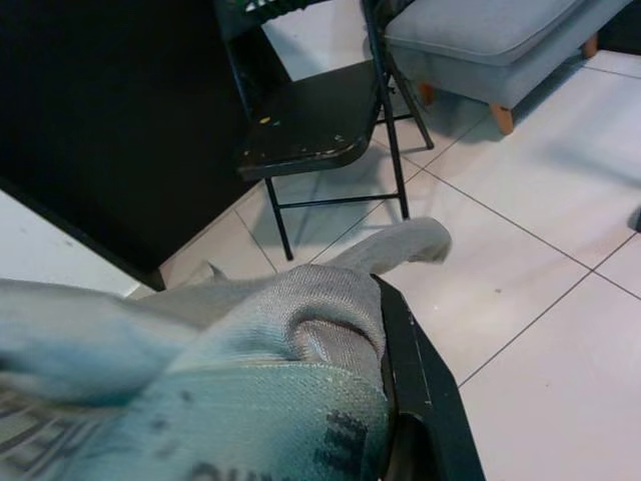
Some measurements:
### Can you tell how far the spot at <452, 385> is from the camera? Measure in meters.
0.074

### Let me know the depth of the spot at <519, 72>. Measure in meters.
0.856

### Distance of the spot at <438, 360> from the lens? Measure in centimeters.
7.7

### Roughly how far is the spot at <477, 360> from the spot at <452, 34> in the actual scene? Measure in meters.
0.667

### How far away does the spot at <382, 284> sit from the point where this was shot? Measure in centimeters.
9.5

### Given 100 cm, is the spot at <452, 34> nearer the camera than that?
Yes

